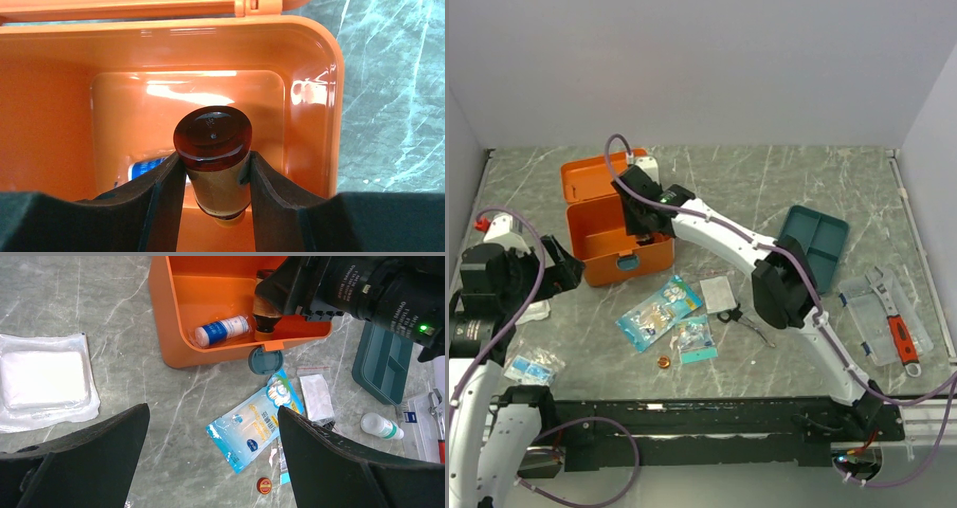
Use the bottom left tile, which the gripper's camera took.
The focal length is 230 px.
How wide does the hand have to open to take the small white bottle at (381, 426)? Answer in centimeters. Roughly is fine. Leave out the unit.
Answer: 4
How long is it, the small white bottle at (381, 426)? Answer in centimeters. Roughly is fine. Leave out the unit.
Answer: 10
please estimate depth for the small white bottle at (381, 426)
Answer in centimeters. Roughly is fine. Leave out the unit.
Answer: 47
